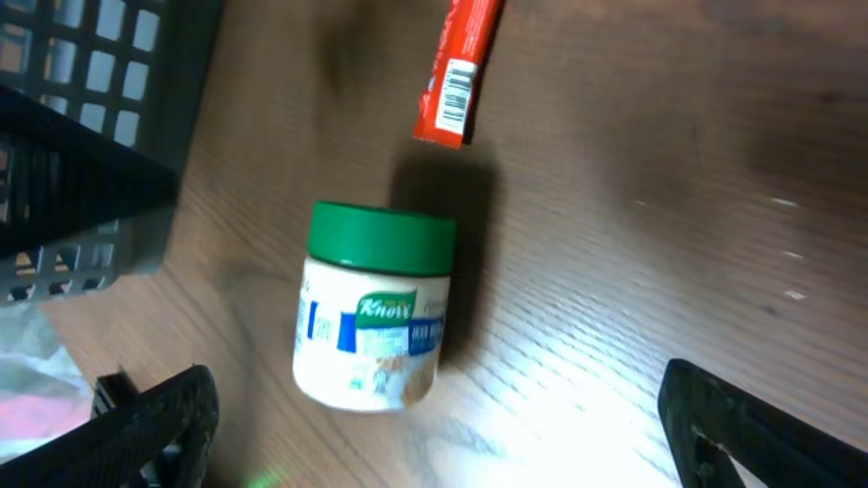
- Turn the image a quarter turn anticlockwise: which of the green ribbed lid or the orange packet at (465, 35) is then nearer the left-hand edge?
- The orange packet.
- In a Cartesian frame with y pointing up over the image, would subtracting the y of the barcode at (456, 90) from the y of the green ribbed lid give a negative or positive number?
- Negative.
